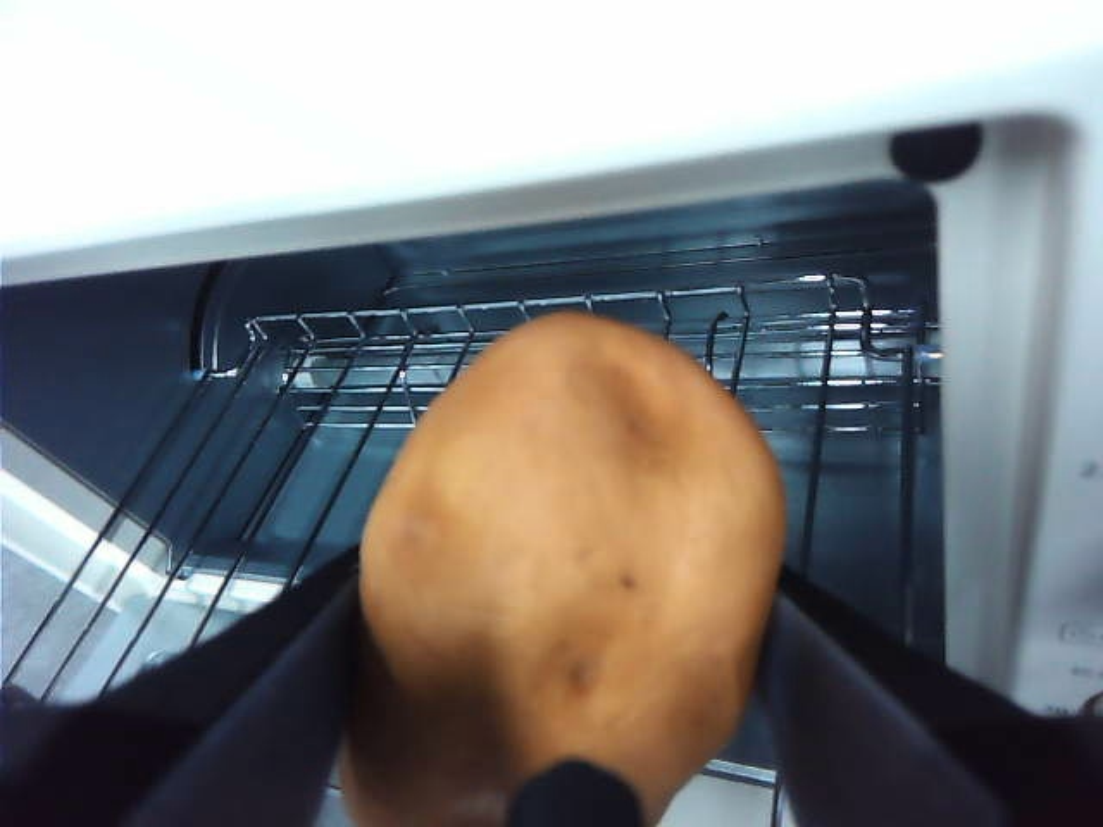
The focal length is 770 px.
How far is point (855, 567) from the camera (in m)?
0.230
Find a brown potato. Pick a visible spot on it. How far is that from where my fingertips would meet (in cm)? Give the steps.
Where the fingertips would meet: pixel (564, 560), depth ≈ 13.4 cm
Brown potato: pixel (573, 543), depth ≈ 9.1 cm
Forward = object depth - fingertip depth = 9.1 - 13.4 = -4.3 cm
Right of the fingertips ≈ 0.1 cm
Down from the fingertips ≈ -1.0 cm
Straight-line distance = √(forward² + right² + down²) = √((-4.3)² + 0.1² + (-1.0)²) = 4.4 cm
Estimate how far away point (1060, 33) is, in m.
0.060
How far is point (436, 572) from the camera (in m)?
0.094
